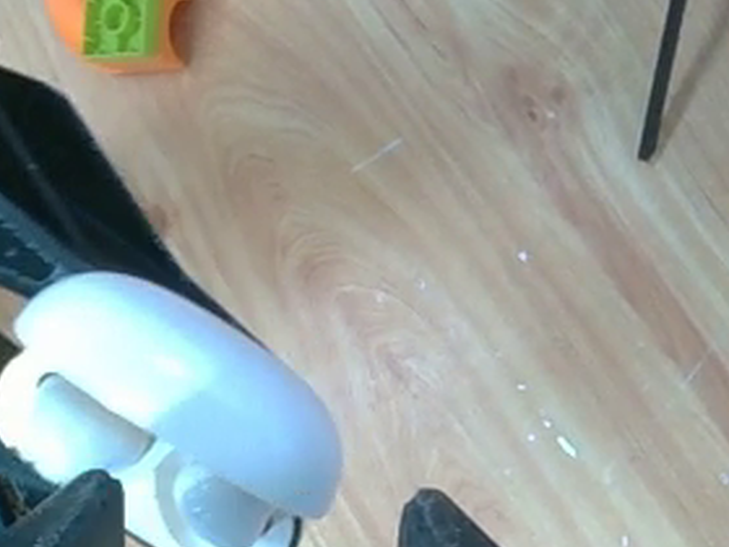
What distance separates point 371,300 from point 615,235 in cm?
9.6

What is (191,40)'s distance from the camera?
479 mm

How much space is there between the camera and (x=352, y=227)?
0.442m

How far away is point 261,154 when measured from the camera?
462 millimetres

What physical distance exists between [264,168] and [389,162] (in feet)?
0.182

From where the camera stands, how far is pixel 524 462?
408 millimetres

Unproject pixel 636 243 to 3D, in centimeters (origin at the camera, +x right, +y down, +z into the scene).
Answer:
(9.4, -1.0, 39.6)

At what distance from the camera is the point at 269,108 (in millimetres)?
461

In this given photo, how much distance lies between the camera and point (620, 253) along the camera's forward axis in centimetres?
39.8

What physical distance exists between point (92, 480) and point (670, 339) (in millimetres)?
285

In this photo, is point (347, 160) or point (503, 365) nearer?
point (503, 365)

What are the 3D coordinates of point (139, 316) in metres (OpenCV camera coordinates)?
(-0.031, 0.006, 0.153)

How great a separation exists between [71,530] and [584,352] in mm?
299

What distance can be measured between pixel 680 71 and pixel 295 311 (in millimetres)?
169

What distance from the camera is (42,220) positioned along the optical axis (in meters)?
0.185

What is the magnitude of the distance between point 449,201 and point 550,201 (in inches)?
1.52

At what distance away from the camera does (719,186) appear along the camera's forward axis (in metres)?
0.386

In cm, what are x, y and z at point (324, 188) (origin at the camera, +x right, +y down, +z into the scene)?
(-1.7, -3.3, 44.8)

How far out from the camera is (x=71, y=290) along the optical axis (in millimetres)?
156
